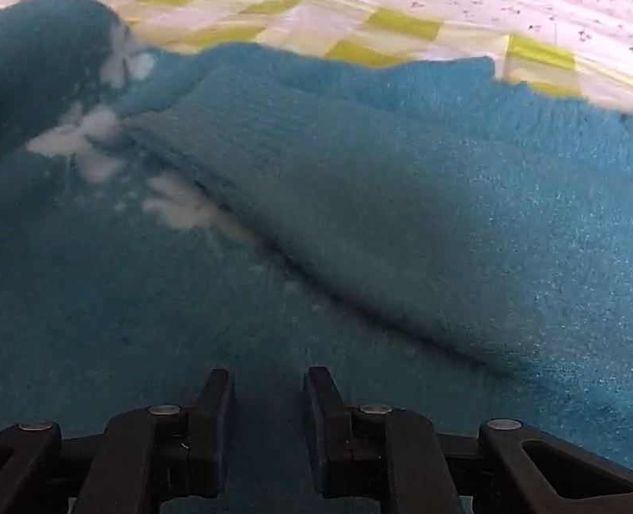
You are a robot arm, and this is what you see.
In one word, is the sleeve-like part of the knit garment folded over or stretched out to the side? Folded
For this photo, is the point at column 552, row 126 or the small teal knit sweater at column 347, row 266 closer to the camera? The small teal knit sweater at column 347, row 266
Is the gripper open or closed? Partly open
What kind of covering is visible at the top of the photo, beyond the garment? A yellow-and-white checked cloth
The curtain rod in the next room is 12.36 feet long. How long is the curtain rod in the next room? The curtain rod in the next room is 12.36 feet long.
